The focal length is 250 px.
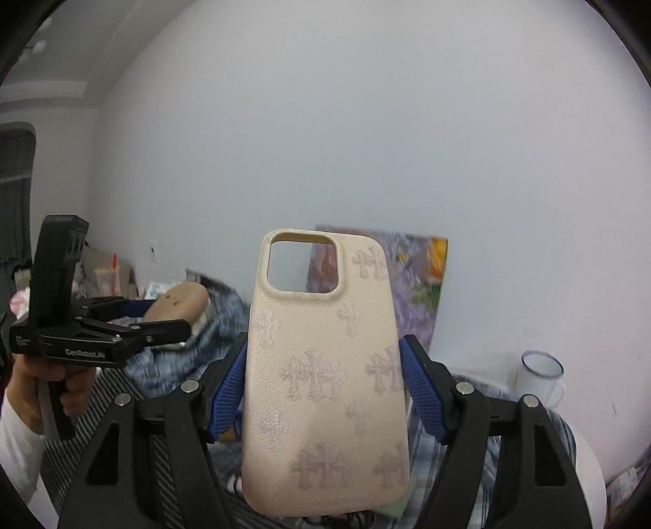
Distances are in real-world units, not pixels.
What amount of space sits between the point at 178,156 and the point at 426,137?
86.9cm

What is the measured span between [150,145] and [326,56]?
3.069 ft

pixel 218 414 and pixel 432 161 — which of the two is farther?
pixel 432 161

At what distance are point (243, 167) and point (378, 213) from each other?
41.0 centimetres

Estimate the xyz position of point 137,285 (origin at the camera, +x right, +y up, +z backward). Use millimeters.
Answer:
(-990, -69, -1061)

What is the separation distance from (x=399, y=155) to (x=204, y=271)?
67.7cm

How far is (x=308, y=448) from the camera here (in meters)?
0.077

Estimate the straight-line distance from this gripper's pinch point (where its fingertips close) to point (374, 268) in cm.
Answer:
4.6

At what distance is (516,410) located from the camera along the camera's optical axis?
0.198ft

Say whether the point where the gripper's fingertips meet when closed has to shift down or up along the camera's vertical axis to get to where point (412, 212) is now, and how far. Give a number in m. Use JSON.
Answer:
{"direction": "up", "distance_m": 0.158}

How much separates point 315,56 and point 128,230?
4.018ft

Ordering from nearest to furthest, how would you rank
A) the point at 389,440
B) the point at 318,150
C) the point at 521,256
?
1. the point at 389,440
2. the point at 521,256
3. the point at 318,150

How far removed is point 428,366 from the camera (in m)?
0.086

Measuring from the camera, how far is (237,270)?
2.283 feet

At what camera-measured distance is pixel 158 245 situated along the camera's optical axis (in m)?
0.897

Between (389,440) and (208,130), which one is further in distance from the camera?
(208,130)

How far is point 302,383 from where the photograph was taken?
9.3 centimetres

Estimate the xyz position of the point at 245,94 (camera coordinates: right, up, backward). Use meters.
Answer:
(-0.248, 0.556, -0.610)

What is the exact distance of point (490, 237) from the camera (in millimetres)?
425

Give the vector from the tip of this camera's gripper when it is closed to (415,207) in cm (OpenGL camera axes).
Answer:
(18.5, 16.8, -34.7)

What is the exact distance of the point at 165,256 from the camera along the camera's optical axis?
0.878 m

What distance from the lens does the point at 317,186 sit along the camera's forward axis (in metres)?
0.562

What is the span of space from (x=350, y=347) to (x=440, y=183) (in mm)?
454

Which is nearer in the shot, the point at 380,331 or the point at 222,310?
the point at 380,331

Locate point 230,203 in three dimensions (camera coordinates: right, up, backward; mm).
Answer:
(-277, 204, -685)

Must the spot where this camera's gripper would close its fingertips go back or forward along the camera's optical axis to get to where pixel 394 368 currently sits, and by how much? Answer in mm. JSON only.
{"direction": "back", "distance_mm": 28}

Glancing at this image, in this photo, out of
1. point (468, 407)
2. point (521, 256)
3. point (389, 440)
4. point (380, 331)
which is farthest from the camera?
point (521, 256)
